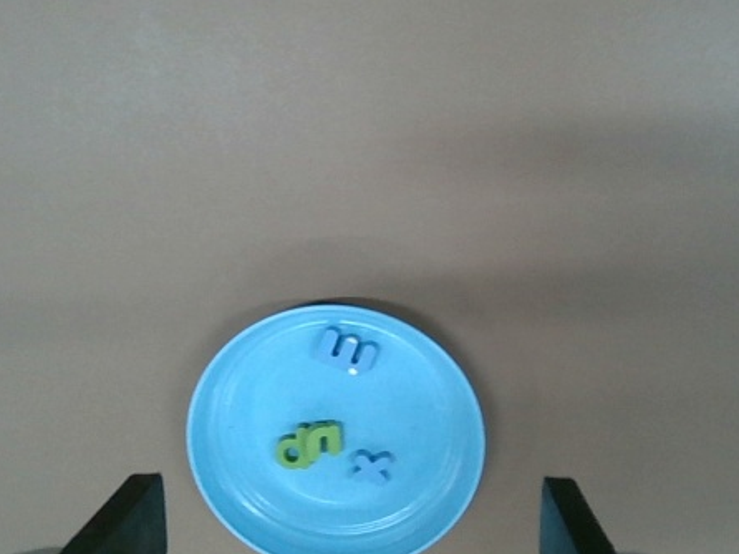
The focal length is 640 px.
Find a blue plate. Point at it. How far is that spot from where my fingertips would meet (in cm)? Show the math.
Where the fingertips would meet: pixel (352, 513), depth ≈ 16.4 cm
Blue plate: pixel (338, 425), depth ≈ 44.6 cm
Ahead = object depth - fingertip depth = 44.6 - 16.4 = 28.2 cm
Right of the fingertips ≈ -2.7 cm
Down from the fingertips ≈ 4.5 cm
Distance = sqrt(ahead^2 + right^2 + down^2) = sqrt(28.2^2 + (-2.7)^2 + 4.5^2) = 28.7 cm
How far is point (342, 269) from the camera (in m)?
0.426
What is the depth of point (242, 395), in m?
0.443
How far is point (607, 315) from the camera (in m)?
0.431
